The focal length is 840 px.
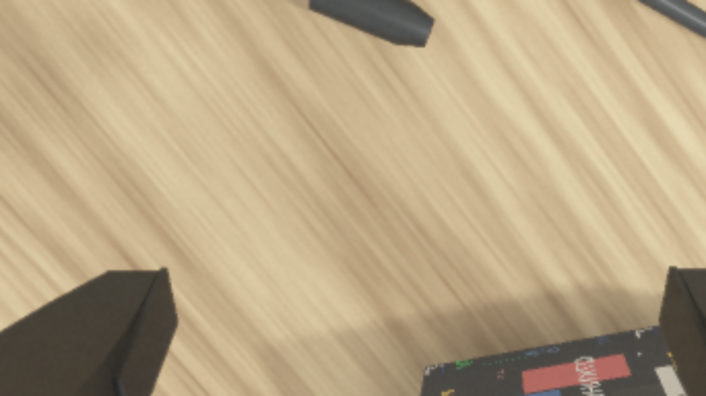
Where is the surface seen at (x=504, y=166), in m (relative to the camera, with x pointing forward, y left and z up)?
(0.227, -0.041, 0.009)

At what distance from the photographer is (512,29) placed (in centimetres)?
21.9

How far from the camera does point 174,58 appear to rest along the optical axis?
23.5 centimetres

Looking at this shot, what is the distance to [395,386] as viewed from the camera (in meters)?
0.25

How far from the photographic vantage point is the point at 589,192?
225 millimetres

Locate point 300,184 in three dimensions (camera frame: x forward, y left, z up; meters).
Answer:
(0.238, 0.015, 0.004)

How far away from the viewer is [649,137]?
0.721 feet

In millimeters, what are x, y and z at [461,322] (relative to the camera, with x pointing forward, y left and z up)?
(239, -31, -36)

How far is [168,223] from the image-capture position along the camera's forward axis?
0.809 ft

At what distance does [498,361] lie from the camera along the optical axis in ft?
0.77

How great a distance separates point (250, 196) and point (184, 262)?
2.9 cm

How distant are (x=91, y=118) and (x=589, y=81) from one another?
0.449 ft

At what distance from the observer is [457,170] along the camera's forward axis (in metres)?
0.23

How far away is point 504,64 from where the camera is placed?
0.22 m
